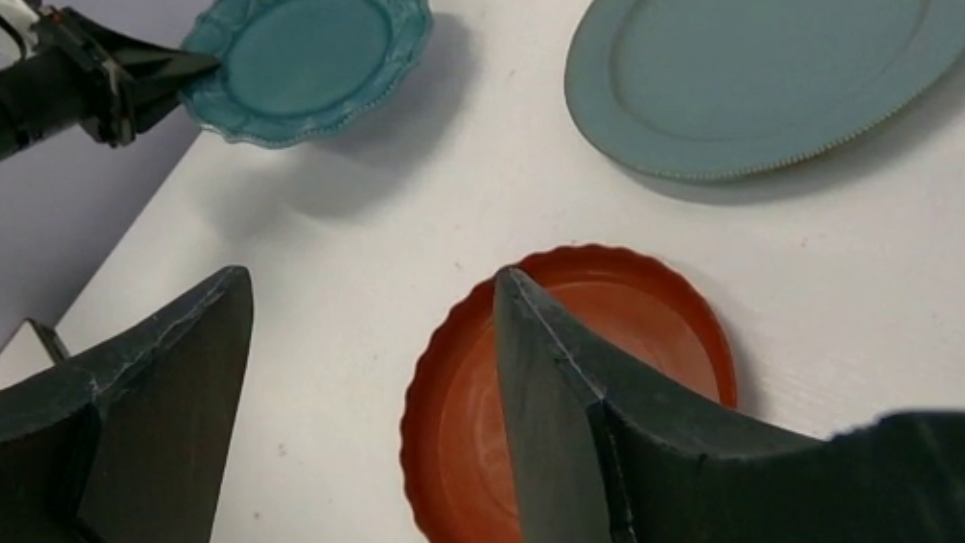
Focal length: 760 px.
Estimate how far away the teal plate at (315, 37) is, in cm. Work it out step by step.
True size ≈ 17.8 cm
Edge pixels: (212, 73), (430, 12)
Apparent size = √((430 - 212)² + (73 - 12)²) = 226 px
Distance = focal length · true size / apparent size = 760 · 17.8 / 226 = 59.9 cm
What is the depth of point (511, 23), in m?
0.574
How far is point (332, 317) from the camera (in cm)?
51.3
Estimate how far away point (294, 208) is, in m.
0.616
